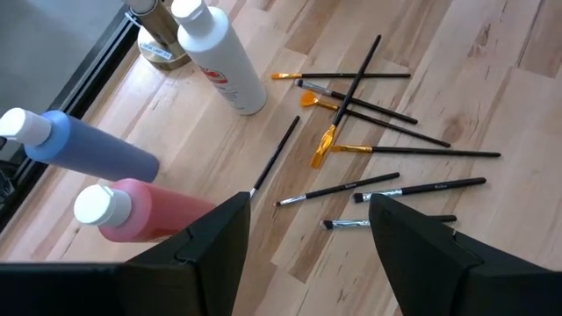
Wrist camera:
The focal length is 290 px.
Horizontal centring requires the white cap seen at x=102, y=203 to move toward the right.
In this shot, the vertical image direction of the white-capped bottle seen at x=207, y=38 with respect to the white cap seen at x=102, y=203 is up.
Since the white-capped bottle won't move, the white cap seen at x=102, y=203 must go to the right in the image to meet it.
